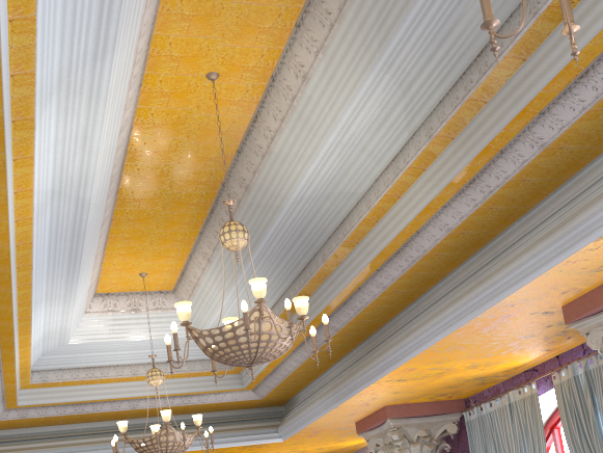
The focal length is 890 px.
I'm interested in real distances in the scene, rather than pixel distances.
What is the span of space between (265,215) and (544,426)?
14.1 ft

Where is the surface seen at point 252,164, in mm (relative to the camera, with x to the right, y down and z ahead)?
(-394, -473, 7530)

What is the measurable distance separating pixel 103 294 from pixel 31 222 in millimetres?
4152

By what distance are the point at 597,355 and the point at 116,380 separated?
5746 mm

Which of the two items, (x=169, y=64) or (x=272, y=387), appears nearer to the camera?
(x=169, y=64)

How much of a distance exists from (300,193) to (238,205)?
3.14 feet

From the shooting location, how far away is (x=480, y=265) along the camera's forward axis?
729 cm

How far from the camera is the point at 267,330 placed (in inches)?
220

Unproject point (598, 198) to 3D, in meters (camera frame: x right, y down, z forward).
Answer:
(1.77, -0.15, 5.43)

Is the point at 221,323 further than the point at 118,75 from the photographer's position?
Yes

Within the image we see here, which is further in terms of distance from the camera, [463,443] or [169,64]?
[463,443]

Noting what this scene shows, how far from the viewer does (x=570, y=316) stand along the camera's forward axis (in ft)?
22.7

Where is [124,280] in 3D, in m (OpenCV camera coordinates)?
(-1.98, 0.61, 10.06)

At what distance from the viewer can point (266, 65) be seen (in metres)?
6.52

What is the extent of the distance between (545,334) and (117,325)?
16.6 feet

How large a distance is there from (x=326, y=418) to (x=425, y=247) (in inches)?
163

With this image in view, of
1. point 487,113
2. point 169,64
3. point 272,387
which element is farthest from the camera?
point 272,387

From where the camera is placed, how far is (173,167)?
773 cm

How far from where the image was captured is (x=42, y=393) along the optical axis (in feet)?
34.8

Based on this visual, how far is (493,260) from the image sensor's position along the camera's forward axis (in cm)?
699

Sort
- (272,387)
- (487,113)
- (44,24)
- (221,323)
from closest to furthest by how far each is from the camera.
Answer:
(44,24) < (487,113) < (221,323) < (272,387)

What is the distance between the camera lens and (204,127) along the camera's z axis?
718 cm

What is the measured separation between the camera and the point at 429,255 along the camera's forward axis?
7.14 meters
